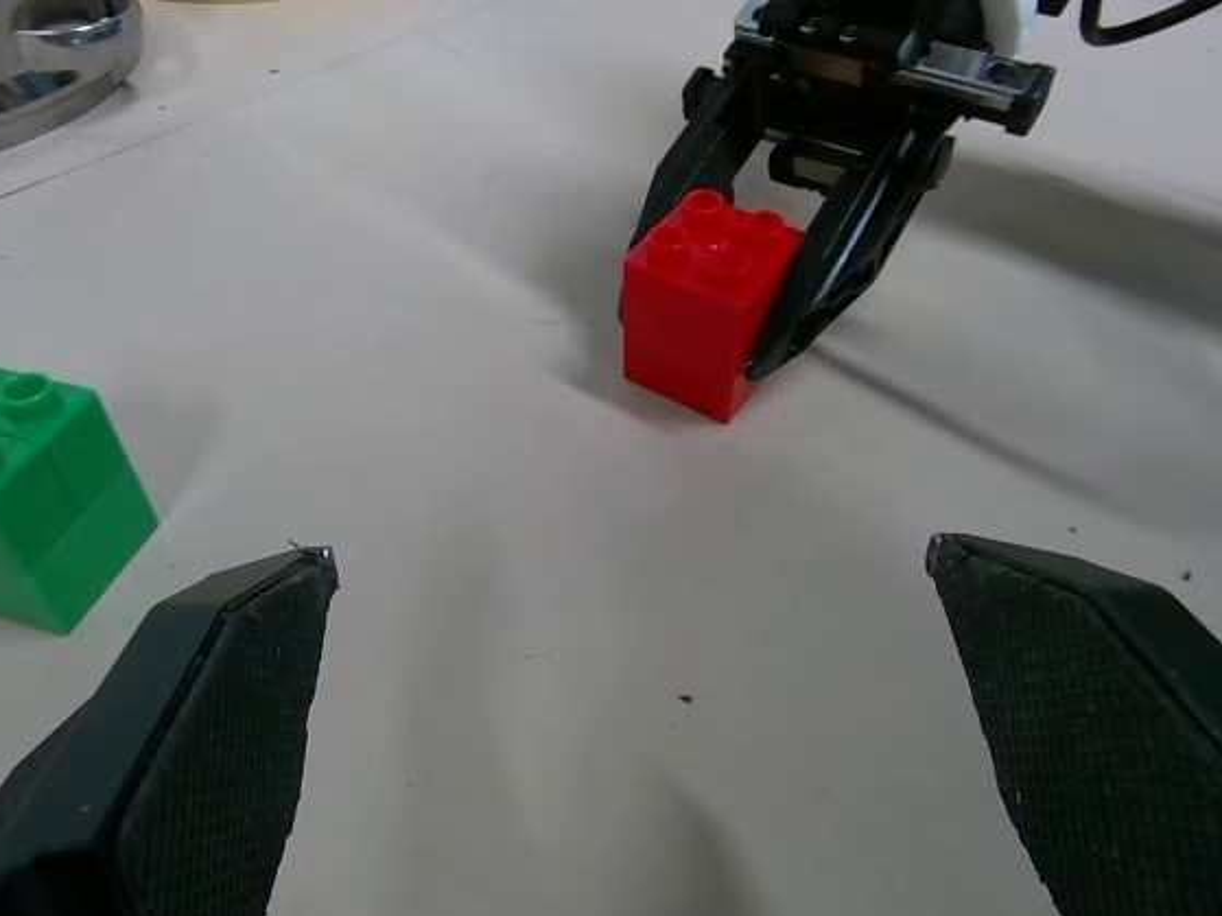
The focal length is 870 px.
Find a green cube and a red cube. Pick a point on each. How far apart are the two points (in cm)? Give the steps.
Green cube: pixel (3, 492), depth ≈ 14.8 cm
Red cube: pixel (711, 298), depth ≈ 19.0 cm
Offset in the image plane ≈ 13.7 cm
Depth offset = 19.0 - 14.8 = 4.2 cm
Total distance = sqrt(offset in the image plane^2 + depth offset^2) = sqrt(13.7^2 + 4.2^2) = 14.3 cm
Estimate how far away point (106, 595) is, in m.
0.179
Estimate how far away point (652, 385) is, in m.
0.218
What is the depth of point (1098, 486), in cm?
20.2
